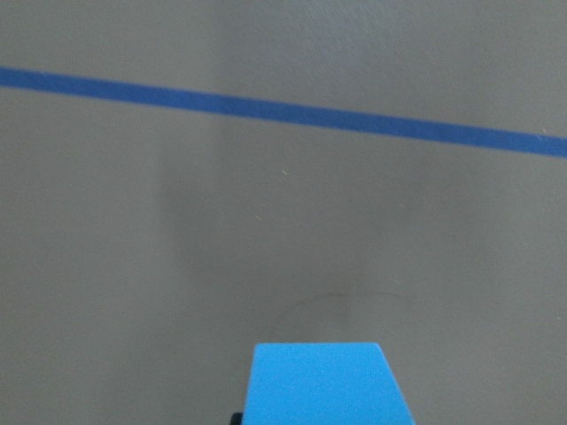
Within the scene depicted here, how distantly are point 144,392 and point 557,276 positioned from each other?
248 mm

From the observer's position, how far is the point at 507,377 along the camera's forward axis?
0.234m

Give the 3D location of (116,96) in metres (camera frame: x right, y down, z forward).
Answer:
(-0.096, -0.065, 0.234)

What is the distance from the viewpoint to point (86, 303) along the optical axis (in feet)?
0.796

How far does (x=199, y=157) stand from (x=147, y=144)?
0.031 meters

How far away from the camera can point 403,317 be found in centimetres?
23.5

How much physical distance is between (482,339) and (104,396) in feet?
0.736

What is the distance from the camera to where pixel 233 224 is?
0.235m

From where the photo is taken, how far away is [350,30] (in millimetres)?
227

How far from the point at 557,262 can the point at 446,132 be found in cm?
9.7

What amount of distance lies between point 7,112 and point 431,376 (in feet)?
0.953

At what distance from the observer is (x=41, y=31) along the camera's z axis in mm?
233

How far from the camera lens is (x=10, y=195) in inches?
9.48

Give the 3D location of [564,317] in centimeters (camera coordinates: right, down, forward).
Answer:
(16.0, 6.1, 23.2)

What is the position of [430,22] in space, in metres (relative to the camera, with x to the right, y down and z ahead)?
(0.081, -0.104, 0.225)

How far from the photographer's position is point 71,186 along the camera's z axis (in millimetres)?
239

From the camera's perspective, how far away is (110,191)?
0.780 feet

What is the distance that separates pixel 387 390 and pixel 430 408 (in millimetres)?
140
